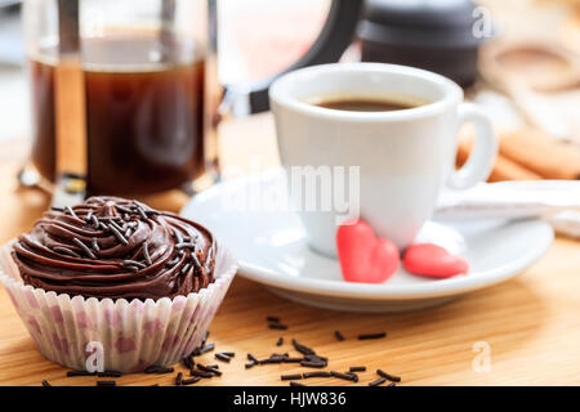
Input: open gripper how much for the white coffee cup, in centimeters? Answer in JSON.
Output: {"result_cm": 6.8}
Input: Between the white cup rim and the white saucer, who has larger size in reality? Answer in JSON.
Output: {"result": "white saucer"}
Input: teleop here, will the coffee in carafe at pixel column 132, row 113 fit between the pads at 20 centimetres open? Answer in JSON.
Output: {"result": true}
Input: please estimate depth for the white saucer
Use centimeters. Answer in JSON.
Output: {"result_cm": 49.8}
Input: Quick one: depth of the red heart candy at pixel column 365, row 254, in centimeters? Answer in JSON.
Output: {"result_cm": 48.5}
